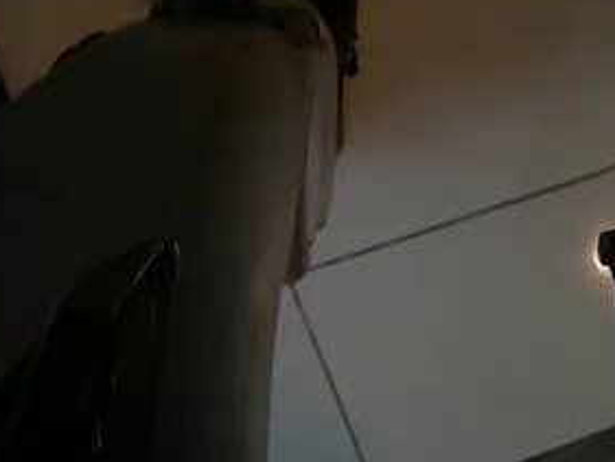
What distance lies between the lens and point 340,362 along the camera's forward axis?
678 mm

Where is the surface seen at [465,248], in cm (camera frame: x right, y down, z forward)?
(11.3, 1.1, 64.0)

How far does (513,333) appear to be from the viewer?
0.662 meters

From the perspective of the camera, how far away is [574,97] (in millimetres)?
598

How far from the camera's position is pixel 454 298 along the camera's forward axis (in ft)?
2.146

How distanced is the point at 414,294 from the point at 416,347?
0.043m

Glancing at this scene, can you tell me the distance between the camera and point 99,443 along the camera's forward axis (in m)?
0.084

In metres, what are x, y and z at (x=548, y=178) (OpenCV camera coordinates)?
(0.168, -0.038, 0.618)

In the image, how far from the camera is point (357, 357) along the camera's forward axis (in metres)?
0.675

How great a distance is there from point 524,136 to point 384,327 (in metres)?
0.174

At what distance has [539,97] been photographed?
598 millimetres

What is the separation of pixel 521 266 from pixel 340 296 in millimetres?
133

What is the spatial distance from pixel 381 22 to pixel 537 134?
0.134 m

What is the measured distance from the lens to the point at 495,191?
2.043ft

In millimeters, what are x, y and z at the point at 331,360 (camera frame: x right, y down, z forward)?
(18, 94, 678)

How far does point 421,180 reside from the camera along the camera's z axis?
622mm
